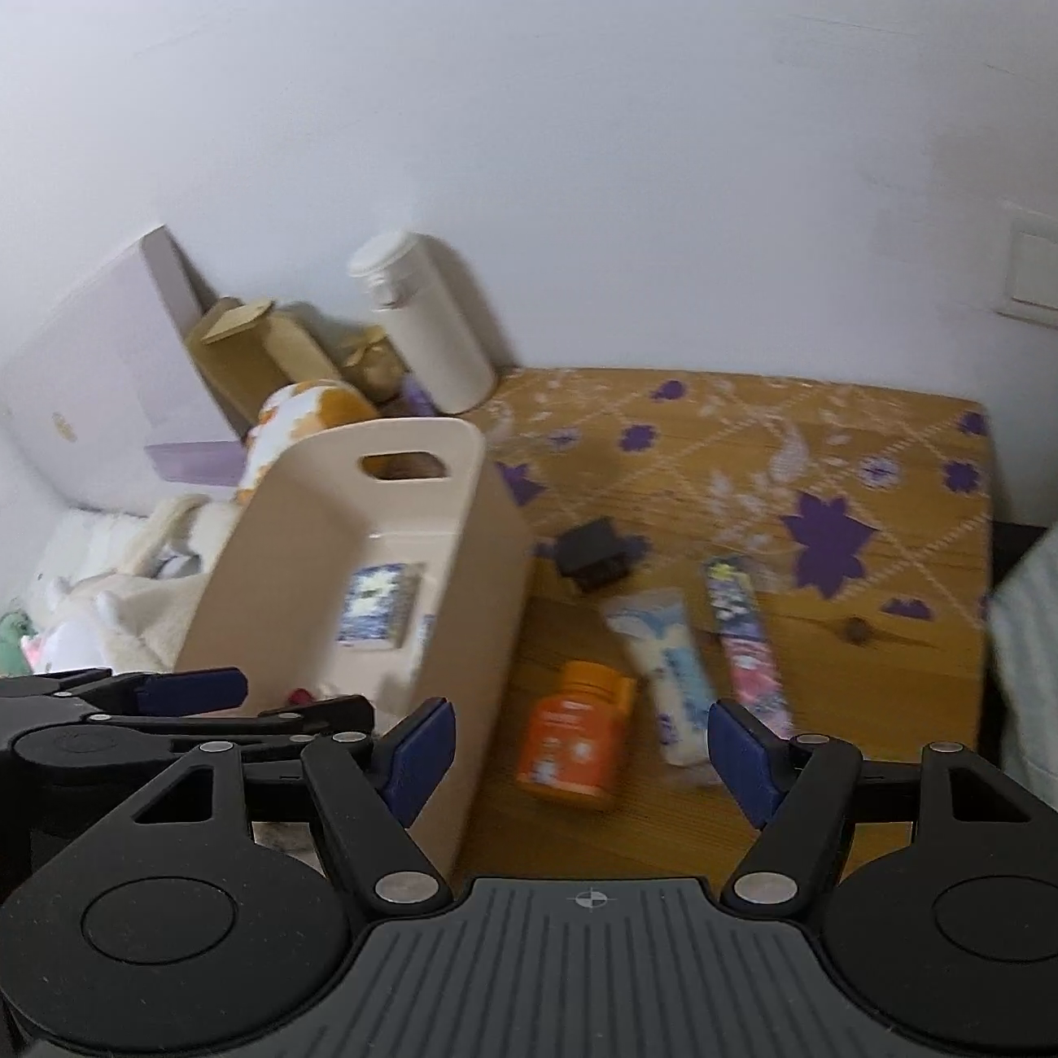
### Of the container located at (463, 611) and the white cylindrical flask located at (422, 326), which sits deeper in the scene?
the white cylindrical flask

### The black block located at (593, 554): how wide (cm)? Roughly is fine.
4 cm

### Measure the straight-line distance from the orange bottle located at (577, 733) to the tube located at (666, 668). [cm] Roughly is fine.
6 cm

